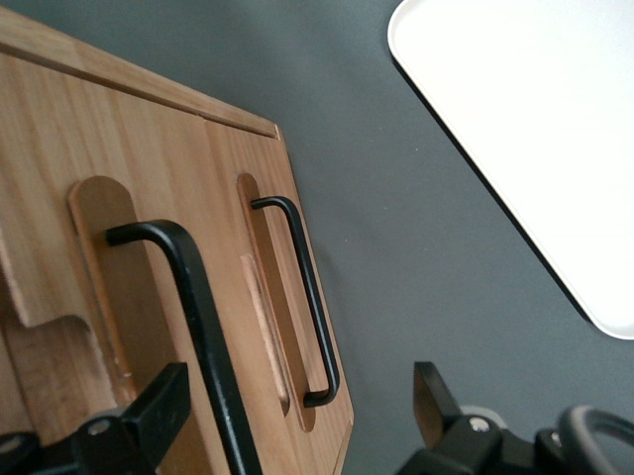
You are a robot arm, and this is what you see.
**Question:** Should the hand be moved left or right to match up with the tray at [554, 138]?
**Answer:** Right, that's it.

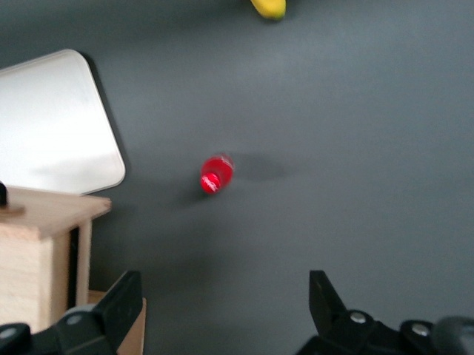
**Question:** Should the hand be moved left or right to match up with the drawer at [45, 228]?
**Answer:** Left, that's it.

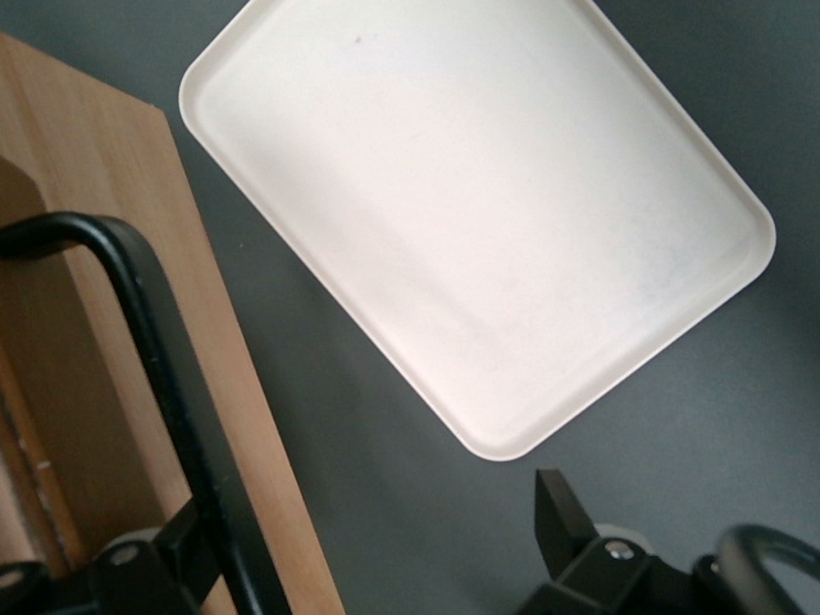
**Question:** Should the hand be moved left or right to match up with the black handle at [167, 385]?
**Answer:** Left, that's it.

